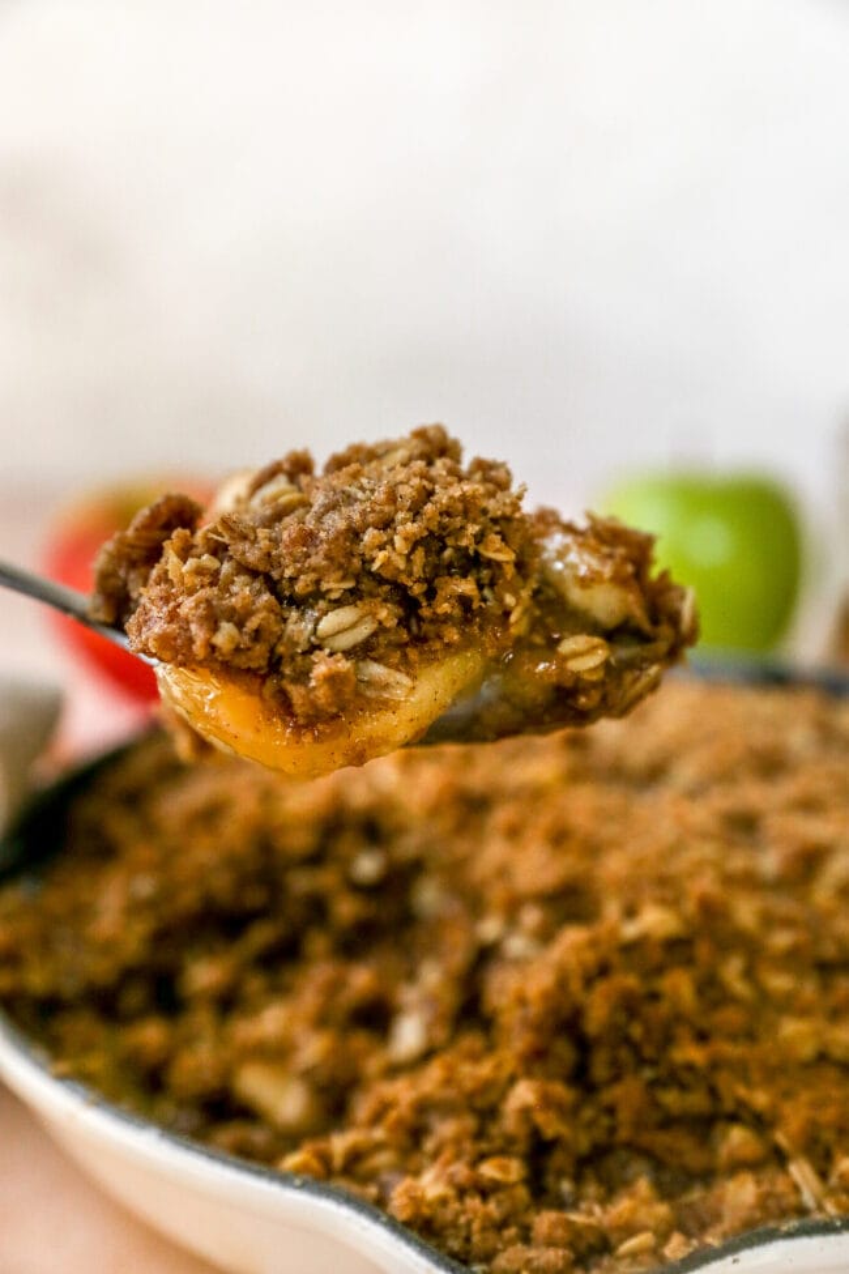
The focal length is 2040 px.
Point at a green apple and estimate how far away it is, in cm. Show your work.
Pixel: (721, 549)
Opposite edges: (656, 476), (789, 620)
Apparent size = √((789 - 656)² + (620 - 476)²) = 196 px
Physical size ≈ 6.8 cm
Distance = focal length × physical size / apparent size = 2040 × 6.8 / 196 = 70.8 cm
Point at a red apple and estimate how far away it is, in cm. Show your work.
Pixel: (80, 563)
Opposite edges: (98, 670), (109, 488)
Apparent size = √((109 - 98)² + (670 - 488)²) = 182 px
Physical size ≈ 6.4 cm
Distance = focal length × physical size / apparent size = 2040 × 6.4 / 182 = 71.7 cm
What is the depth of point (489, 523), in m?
0.443
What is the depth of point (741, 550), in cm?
70.5
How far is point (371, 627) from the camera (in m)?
0.437
